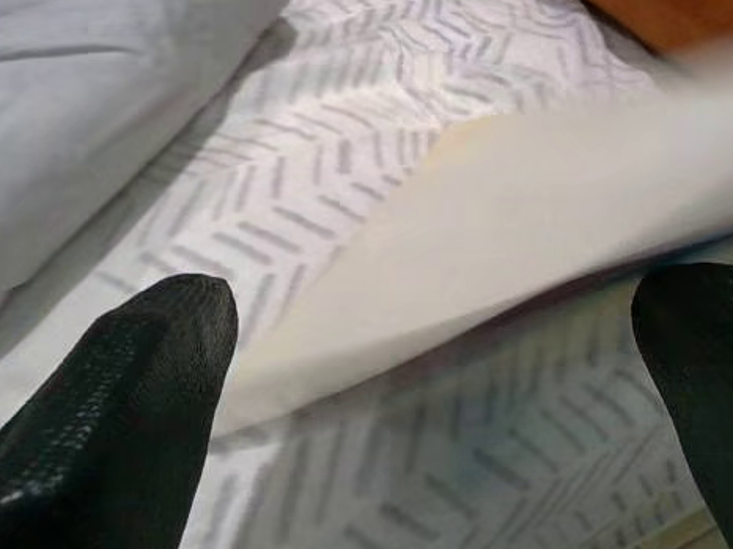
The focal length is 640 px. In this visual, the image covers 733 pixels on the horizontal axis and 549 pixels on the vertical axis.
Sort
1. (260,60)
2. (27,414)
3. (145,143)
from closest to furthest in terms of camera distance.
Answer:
(27,414), (145,143), (260,60)

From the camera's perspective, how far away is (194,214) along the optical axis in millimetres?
293

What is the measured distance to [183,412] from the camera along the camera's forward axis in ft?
0.27

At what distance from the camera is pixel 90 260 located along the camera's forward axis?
269 millimetres

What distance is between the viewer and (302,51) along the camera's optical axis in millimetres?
406

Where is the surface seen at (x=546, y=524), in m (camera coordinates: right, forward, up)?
(0.078, 0.274, -0.108)

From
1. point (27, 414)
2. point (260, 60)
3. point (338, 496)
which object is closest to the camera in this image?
point (27, 414)

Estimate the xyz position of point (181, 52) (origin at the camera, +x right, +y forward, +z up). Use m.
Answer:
(-0.091, 0.307, 0.109)

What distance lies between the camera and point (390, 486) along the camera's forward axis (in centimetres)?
23.2

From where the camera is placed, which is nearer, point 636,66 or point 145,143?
point 145,143

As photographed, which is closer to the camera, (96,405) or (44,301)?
(96,405)

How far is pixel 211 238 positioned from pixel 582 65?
0.27 m

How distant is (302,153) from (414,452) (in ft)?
0.55

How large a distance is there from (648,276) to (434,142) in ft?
0.85

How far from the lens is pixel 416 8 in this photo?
0.45 meters

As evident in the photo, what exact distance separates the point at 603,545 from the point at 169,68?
1.117 feet

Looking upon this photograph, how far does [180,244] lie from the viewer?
11.12 inches

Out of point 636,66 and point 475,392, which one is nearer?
point 475,392

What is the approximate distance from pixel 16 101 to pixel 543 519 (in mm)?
276

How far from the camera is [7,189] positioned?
0.23 m

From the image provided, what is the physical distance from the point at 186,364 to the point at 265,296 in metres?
0.19

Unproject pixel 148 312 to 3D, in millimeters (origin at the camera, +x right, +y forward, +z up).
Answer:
(-28, 83, -5)

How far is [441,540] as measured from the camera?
0.23m
